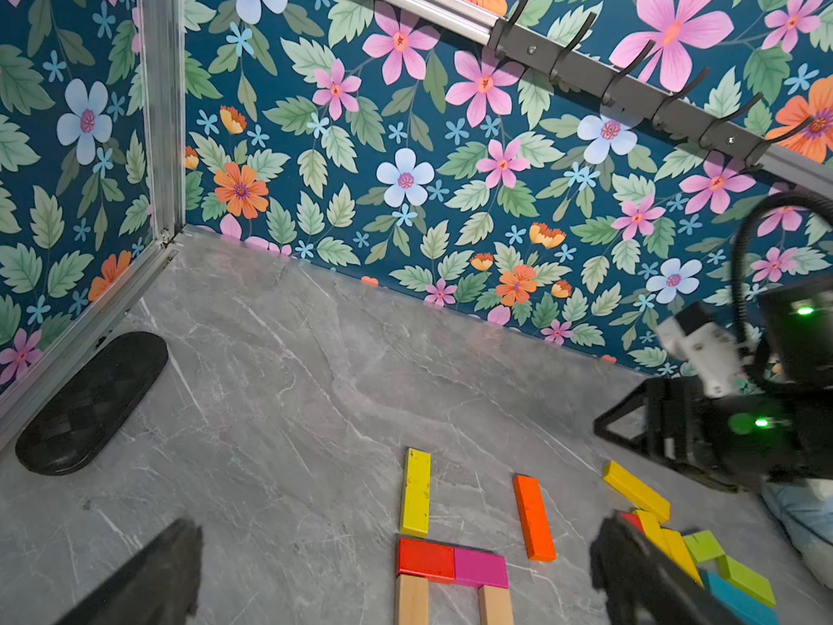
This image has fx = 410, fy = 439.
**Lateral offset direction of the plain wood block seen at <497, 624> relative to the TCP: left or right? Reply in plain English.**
Aligning the TCP with the plain wood block seen at <497, 624> requires a shift to the right.

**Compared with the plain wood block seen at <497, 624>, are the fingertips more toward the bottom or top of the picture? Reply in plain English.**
The fingertips are closer to the top edge than the plain wood block seen at <497, 624>.

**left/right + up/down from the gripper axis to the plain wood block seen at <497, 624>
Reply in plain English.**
Aligning the claw with the plain wood block seen at <497, 624> in the gripper's own frame takes 9 cm right and 34 cm down.

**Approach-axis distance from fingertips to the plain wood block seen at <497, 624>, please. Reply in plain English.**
To be level with the plain wood block seen at <497, 624>, the gripper must still advance 16 cm.

